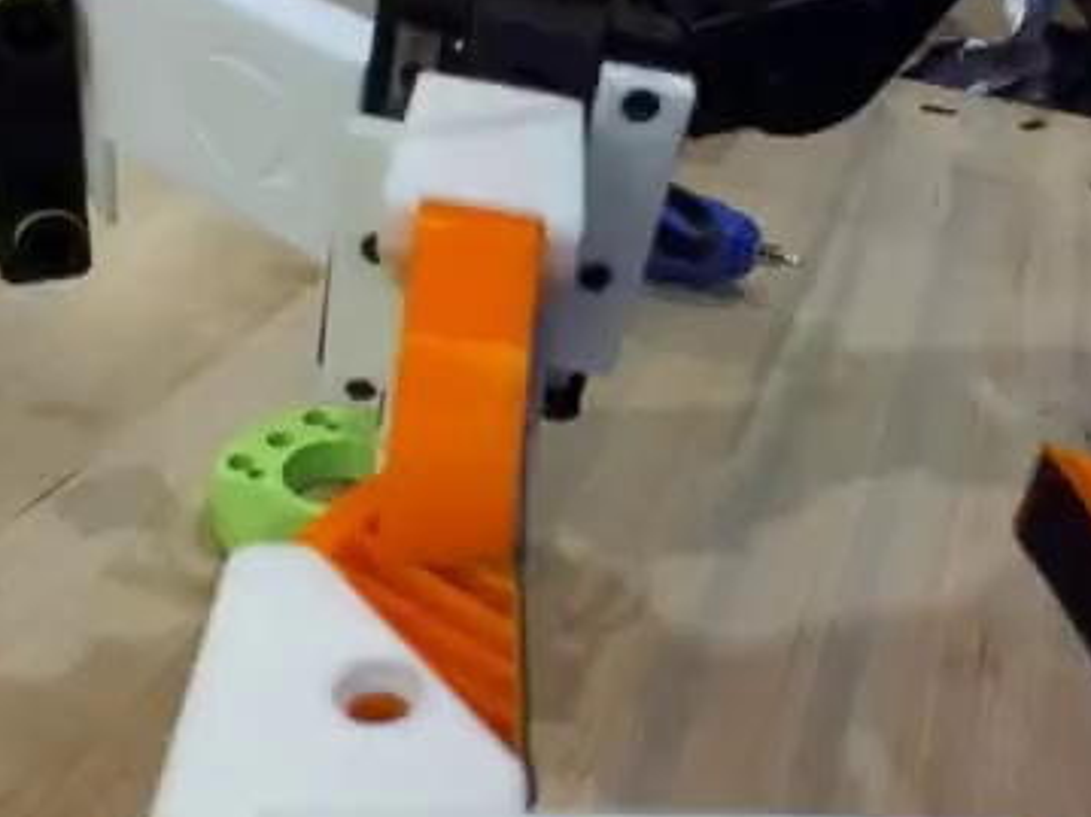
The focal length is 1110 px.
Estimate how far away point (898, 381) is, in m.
0.54
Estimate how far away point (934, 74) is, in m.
0.97
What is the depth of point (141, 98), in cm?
28.1
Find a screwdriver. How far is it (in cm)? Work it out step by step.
Pixel: (712, 247)
Edge pixels: (716, 287), (739, 211)
Size in the image = √((739 − 716)² + (287 − 211)²) = 79 px
Actual size ≈ 4.0 cm
Distance = focal length × actual size / size in the image = 1110 × 4.0 / 79 = 56.2 cm
